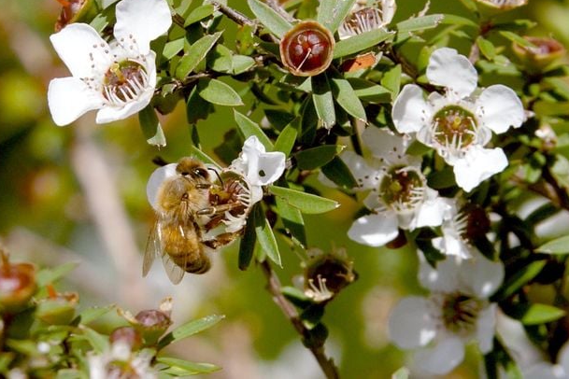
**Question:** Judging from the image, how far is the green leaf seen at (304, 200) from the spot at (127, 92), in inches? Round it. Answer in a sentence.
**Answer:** The straight-line distance between the green leaf seen at (304, 200) and the spot at (127, 92) is 1 in.

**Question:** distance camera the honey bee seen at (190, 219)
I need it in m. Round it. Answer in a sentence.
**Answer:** The distance between the lens and the honey bee seen at (190, 219) is 0.16 m.

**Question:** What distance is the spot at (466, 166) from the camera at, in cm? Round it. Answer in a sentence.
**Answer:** The estimated depth of the spot at (466, 166) from the camera is 15 cm.

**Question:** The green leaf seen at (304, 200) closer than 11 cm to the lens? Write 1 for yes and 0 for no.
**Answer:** 0

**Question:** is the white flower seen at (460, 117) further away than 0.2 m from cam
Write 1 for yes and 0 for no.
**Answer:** 0

